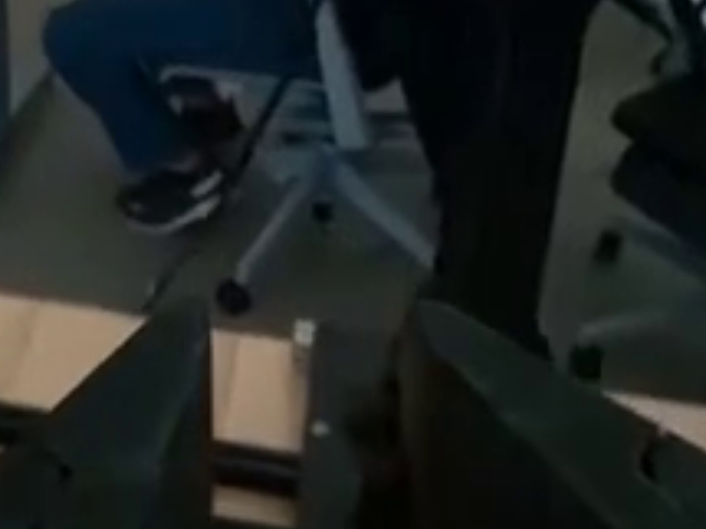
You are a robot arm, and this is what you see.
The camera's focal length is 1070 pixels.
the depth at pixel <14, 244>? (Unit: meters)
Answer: about 2.04 meters
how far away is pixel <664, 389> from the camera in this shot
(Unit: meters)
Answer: about 1.98 meters
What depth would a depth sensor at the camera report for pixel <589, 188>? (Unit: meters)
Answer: about 2.44 meters
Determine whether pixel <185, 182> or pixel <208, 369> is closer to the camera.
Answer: pixel <208, 369>
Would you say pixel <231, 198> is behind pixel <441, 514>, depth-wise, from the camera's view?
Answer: yep
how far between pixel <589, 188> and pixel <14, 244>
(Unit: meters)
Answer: about 1.26 meters
